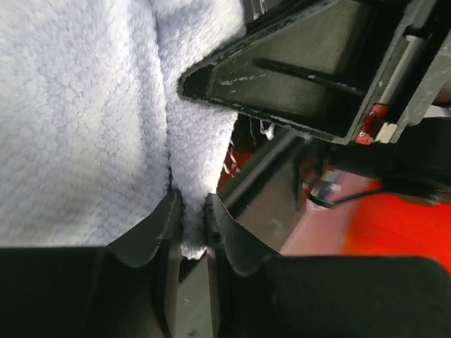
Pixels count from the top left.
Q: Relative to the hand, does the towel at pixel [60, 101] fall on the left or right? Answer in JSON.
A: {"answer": "left"}
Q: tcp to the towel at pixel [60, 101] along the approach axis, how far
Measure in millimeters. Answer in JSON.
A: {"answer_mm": 16}
